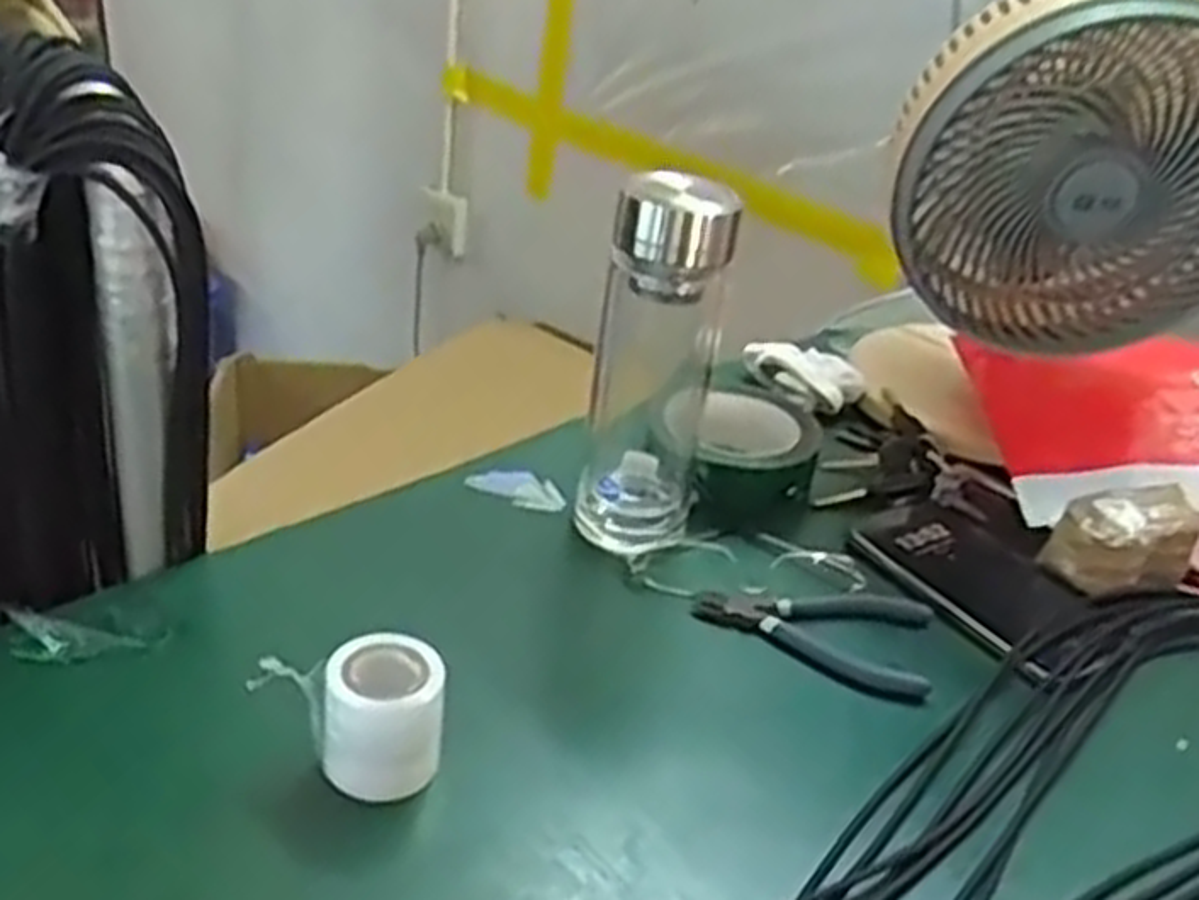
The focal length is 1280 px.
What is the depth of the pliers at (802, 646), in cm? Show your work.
Edge pixels: (692, 599), (920, 627)
True size parallel to the image plane ≈ 12.3 cm
Size in pixels = √((920 - 692)² + (627 - 599)²) = 230 px
Distance = focal length × true size / size in pixels = 1280 × 12.3 / 230 = 68.5 cm
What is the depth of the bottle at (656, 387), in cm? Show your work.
Edge pixels: (685, 174), (619, 556)
True size parallel to the image plane ≈ 21.5 cm
Size in pixels = √((685 - 619)² + (556 - 174)²) = 388 px
Distance = focal length × true size / size in pixels = 1280 × 21.5 / 388 = 70.9 cm
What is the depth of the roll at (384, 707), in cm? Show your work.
Edge pixels: (384, 632), (384, 803)
True size parallel to the image plane ≈ 7.4 cm
Size in pixels = 803 - 632 = 171 px
Distance = focal length × true size / size in pixels = 1280 × 7.4 / 171 = 55.4 cm
